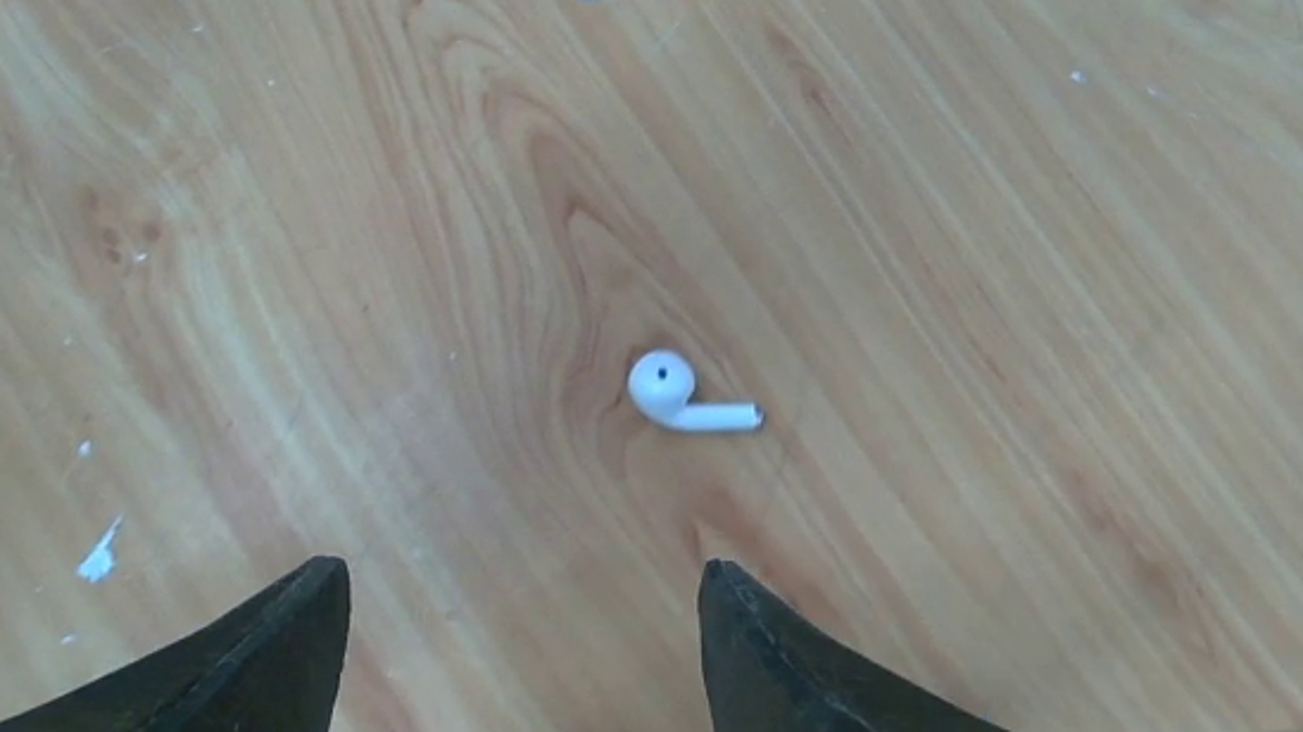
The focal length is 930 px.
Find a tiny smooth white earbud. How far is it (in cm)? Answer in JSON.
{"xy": [659, 383], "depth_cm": 22.2}
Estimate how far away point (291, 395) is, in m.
0.233
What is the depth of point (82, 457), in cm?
23.3
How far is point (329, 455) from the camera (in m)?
0.231
